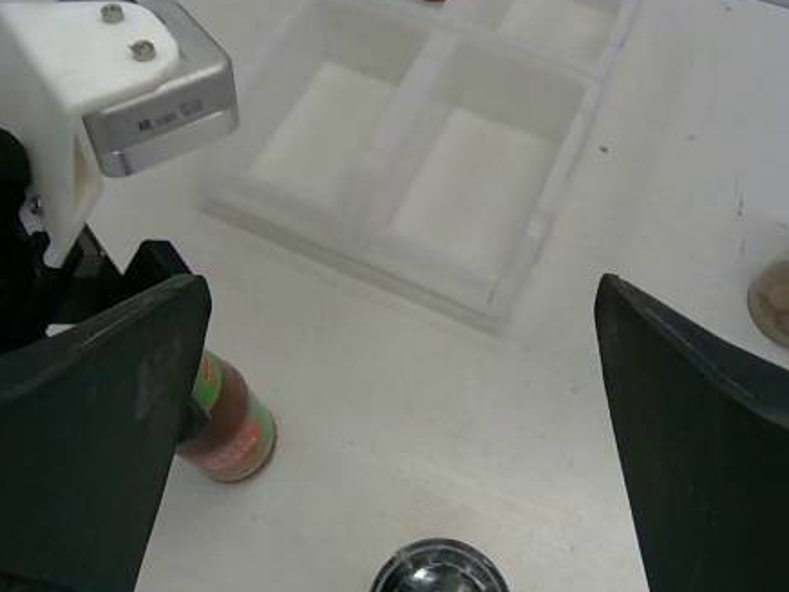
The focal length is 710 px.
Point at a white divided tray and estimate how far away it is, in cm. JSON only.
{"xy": [402, 151], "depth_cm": 49.1}
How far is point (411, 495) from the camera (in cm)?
43.8
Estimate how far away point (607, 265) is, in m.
0.517
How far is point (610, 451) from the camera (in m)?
0.451
